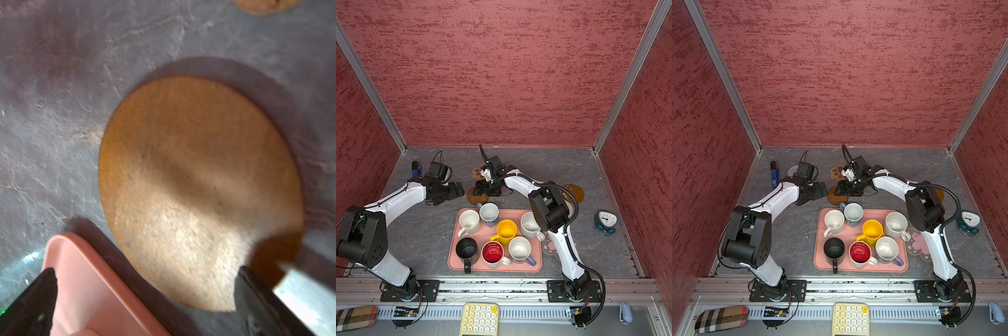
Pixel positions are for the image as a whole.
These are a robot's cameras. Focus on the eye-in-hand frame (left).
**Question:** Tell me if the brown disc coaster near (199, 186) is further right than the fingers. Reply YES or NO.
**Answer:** YES.

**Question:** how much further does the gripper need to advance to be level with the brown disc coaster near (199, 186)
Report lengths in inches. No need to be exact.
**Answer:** Approx. 1 inch.

